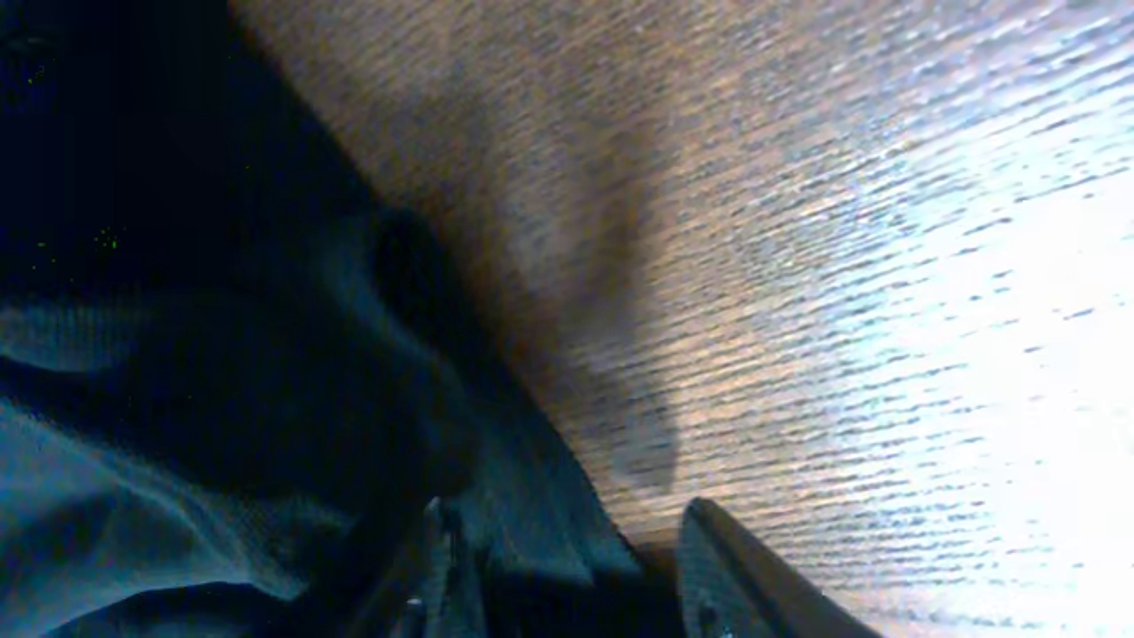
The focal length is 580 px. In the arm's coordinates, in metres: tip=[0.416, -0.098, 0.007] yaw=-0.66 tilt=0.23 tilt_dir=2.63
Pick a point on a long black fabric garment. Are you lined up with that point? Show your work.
Long black fabric garment: pixel (257, 383)
Spot straight below the gripper: (578, 472)
Gap right in the image ≈ -0.058 m
Gap up in the image ≈ 0.016 m
Image right, in the arm's axes = (cos(yaw), sin(yaw)) = (cos(-0.66), sin(-0.66)) = (0.790, -0.613)
Image up, in the arm's axes = (-sin(yaw), cos(yaw)) = (0.613, 0.790)
Move = gap right × image right + gap up × image up = -0.058 × (0.790, -0.613) + 0.016 × (0.613, 0.790) = (-0.036, 0.048) m
Target = tip + move = (0.416, -0.098) + (-0.036, 0.048) = (0.380, -0.050) m
Length of the move = √((-0.036)² + 0.048²) = 0.060 m
Lined up (within 0.02 m)? 0.060 ≥ 0.02, so no
